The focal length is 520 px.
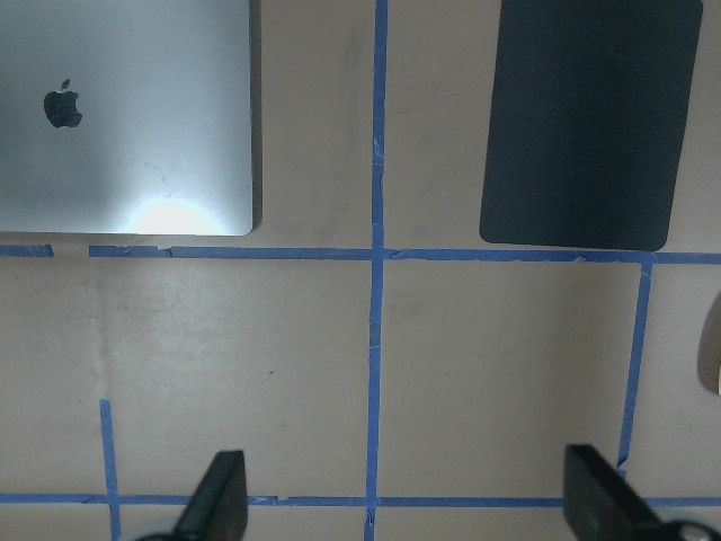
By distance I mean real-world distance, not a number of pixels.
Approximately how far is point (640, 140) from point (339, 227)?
263mm

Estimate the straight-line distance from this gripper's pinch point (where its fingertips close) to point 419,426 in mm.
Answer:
343

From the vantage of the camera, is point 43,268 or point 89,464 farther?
point 89,464

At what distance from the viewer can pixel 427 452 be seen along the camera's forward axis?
1.623 feet

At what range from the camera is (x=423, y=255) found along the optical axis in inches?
18.06

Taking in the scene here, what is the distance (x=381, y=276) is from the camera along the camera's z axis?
1.515ft

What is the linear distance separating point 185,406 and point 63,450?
12.6 centimetres

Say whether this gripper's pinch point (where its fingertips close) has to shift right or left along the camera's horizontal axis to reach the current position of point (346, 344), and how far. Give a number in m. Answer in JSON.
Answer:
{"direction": "left", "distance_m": 0.027}

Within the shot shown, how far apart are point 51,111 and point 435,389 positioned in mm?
404

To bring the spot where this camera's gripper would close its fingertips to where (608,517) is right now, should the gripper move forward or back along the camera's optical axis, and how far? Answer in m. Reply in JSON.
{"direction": "back", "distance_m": 0.042}

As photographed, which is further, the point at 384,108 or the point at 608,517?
the point at 384,108

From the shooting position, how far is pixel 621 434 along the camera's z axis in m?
0.49

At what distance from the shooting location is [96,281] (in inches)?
18.13

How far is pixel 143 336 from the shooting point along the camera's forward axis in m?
0.47

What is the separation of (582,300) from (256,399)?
30.9 cm

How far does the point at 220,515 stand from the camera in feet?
0.40

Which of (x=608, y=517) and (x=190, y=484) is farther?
(x=190, y=484)

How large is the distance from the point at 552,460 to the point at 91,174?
1.596ft

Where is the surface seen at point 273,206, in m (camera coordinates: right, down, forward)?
(-0.077, -0.055, 0.449)

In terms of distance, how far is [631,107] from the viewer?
1.423 feet

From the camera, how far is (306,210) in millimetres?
450

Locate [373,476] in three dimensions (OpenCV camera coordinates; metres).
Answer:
(0.010, 0.196, 0.499)

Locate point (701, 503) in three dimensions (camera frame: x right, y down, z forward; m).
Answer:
(0.331, 0.228, 0.509)

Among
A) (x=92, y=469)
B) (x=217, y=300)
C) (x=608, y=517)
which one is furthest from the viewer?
(x=92, y=469)

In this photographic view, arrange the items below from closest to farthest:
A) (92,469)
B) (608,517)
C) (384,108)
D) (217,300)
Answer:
(608,517)
(384,108)
(217,300)
(92,469)

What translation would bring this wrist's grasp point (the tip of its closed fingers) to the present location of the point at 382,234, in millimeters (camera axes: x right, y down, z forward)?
(5, -89, 295)

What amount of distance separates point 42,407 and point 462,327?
39.3cm
